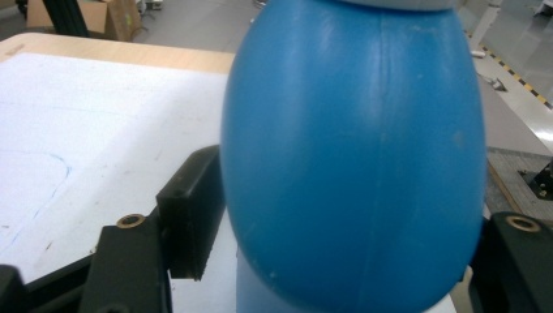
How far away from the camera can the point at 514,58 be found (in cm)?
220.3

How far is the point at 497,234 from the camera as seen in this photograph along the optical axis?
6.8 centimetres

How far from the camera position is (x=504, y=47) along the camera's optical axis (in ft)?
7.647

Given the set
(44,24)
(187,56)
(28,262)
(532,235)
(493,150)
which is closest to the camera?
(532,235)

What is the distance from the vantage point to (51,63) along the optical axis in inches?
15.06

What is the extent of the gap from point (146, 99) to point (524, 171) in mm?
1555

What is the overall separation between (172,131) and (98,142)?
0.069 m

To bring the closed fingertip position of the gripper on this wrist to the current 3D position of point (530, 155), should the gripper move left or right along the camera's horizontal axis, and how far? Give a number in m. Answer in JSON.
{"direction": "right", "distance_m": 1.200}

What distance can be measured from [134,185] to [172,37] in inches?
85.90

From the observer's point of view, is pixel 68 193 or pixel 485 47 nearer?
pixel 68 193

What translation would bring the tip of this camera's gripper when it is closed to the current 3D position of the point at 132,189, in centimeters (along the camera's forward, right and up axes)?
(11.8, -12.8, -2.0)

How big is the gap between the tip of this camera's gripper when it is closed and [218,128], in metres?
0.206

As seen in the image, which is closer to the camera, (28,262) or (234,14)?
(28,262)

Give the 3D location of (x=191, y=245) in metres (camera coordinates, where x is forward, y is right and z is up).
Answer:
(0.075, -0.023, -0.024)

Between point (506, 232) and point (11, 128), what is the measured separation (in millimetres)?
380

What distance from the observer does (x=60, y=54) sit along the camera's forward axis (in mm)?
431

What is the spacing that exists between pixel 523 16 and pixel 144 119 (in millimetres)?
3931

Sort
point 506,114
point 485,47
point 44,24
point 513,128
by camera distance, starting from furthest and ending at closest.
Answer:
point 485,47, point 44,24, point 506,114, point 513,128

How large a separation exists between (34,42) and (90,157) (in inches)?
14.15

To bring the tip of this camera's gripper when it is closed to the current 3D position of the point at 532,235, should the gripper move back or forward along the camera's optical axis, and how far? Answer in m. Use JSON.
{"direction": "back", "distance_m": 0.047}

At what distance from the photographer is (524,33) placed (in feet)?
8.405

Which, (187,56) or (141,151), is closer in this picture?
(141,151)

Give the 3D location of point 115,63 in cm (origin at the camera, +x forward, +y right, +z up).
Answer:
(39.7, -22.8, 13.2)

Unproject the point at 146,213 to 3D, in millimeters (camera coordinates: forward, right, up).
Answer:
(215, -99, -43)

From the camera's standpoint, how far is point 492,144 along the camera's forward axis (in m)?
1.394

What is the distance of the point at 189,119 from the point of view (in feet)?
1.018

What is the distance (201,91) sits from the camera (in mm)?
356
